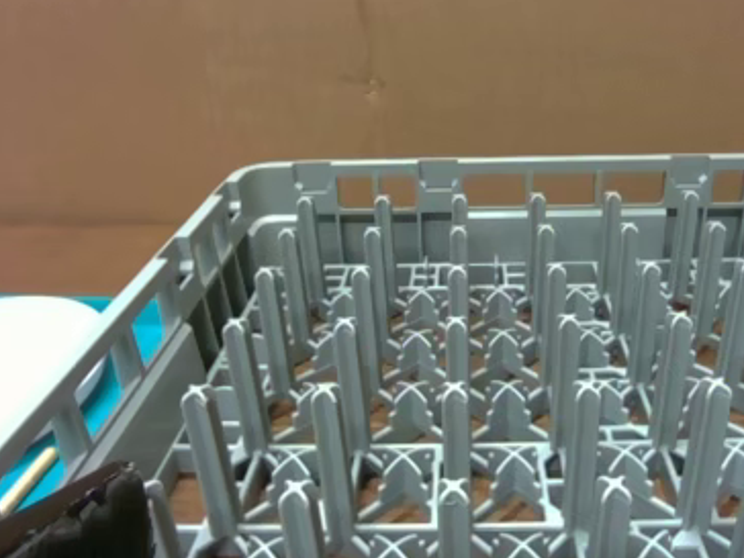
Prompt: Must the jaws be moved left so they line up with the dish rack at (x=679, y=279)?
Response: Nope.

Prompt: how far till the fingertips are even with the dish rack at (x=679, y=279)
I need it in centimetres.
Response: 37.6 centimetres.

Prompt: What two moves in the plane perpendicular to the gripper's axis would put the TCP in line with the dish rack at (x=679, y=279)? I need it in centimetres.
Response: Right: 16.1 centimetres, down: 15.1 centimetres.

